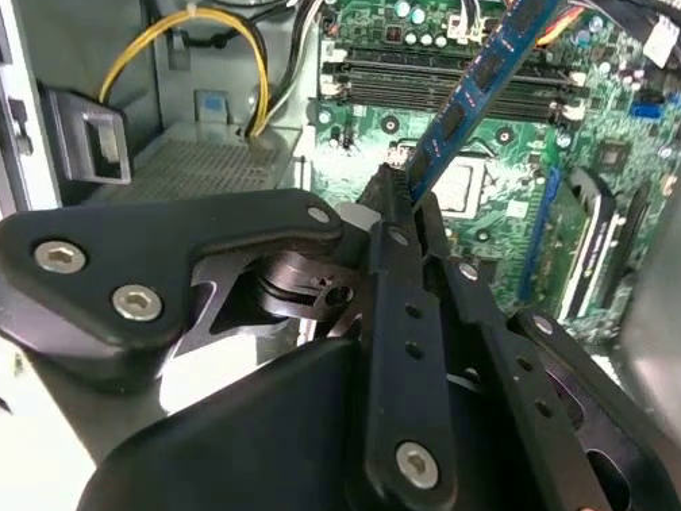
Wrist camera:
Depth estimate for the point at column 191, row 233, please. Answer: Close to 9 cm.
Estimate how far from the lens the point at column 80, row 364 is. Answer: It's about 7 cm away.
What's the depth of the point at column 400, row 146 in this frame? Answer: It's 35 cm away.
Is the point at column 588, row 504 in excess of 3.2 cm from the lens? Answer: Yep.
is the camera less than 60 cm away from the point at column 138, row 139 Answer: Yep.
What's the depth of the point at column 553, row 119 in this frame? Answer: Looks like 33 cm.
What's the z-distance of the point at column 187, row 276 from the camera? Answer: Close to 8 cm.
